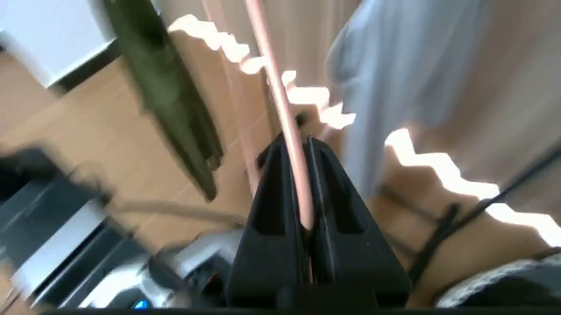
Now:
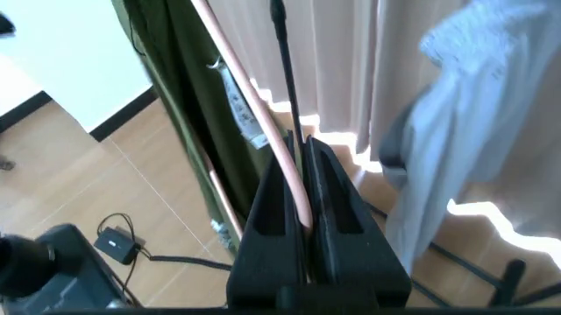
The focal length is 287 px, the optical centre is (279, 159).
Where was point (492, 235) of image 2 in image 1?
[435, 183]
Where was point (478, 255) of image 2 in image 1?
[422, 199]
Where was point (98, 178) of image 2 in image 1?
[63, 131]
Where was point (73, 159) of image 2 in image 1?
[33, 112]
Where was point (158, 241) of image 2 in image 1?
[130, 190]
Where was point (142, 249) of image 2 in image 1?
[111, 199]
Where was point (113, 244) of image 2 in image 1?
hidden
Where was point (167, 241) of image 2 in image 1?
[137, 192]
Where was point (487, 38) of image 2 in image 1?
out of view
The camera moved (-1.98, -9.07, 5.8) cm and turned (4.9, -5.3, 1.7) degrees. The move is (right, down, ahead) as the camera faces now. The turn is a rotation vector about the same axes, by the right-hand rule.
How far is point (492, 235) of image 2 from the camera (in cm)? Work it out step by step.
In image 1: (435, 183)
Lens distortion: small
Without the rotation = (435, 183) rotated by (-4.9, 5.3, -1.7) degrees = (474, 205)
Shift in y = 205 − 235 = -30 px
Pixels from centre = 205 − 159 = 46 px
Depth = (focal length × move down − pixels from centre × move ahead) ÷ shift = (287 × (-9.07) − 46 × 5.8) ÷ (-30) = (-2603.09 − 266.8) ÷ (-30) = -2869.89 ÷ (-30) = 95.7 cm
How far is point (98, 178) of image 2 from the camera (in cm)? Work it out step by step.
In image 1: (63, 131)
Lens distortion: small
Without the rotation = (63, 131) rotated by (-4.9, 5.3, -1.7) degrees = (102, 162)
Shift in y = 162 − 178 = -16 px
Pixels from centre = 162 − 159 = 3 px
Depth = (focal length × move down − pixels from centre × move ahead) ÷ shift = (287 × (-9.07) − 3 × 5.8) ÷ (-16) = (-2603.09 − 17.4) ÷ (-16) = -2620.49 ÷ (-16) = 163.8 cm
